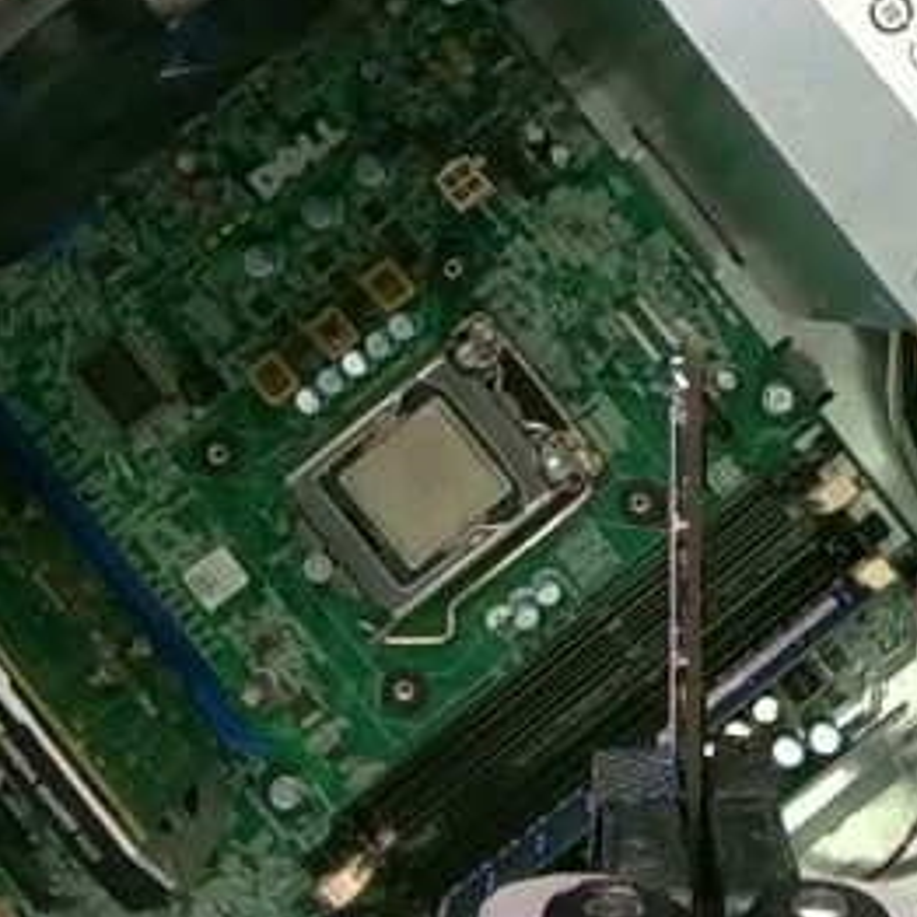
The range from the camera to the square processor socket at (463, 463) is 34cm.
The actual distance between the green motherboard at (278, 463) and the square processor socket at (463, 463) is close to 5cm.
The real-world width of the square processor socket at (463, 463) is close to 7cm.
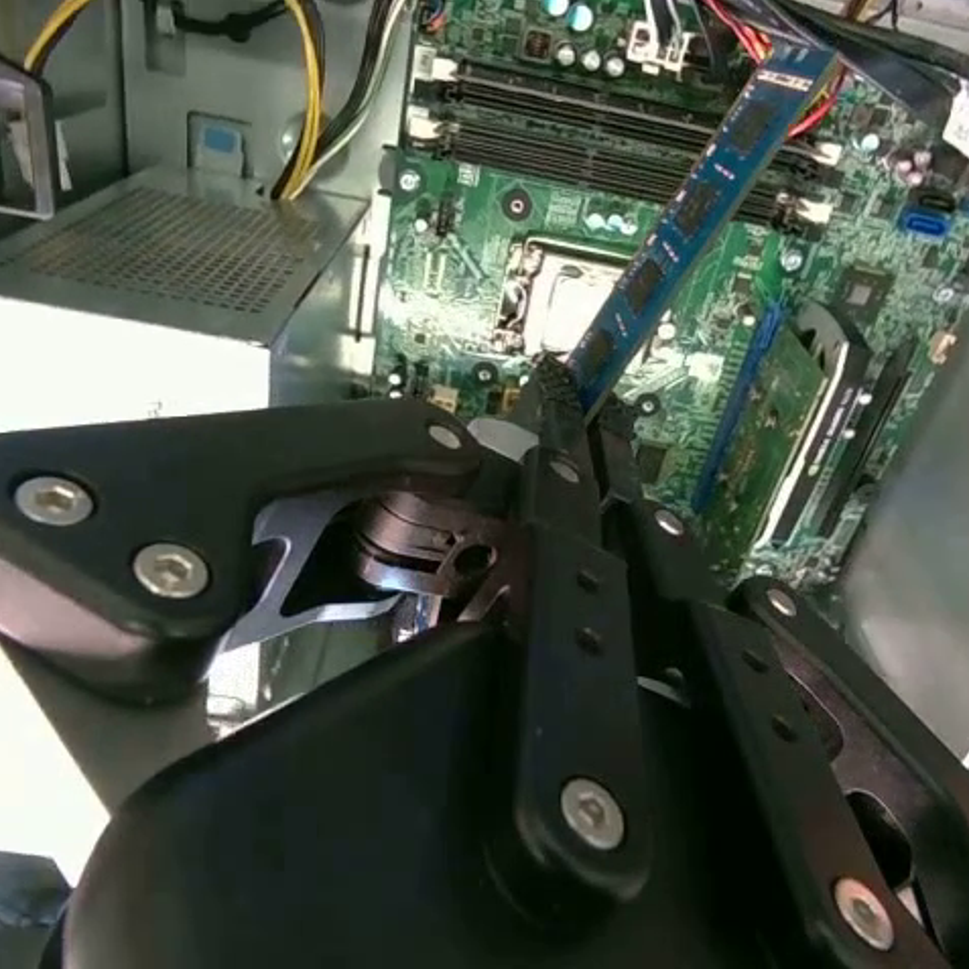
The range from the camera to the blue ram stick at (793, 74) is 14cm.
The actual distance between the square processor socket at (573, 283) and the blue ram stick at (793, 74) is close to 19cm.
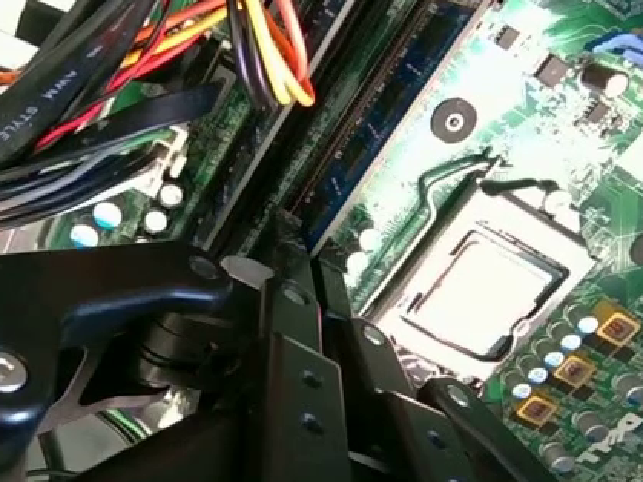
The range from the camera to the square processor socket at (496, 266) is 17cm.
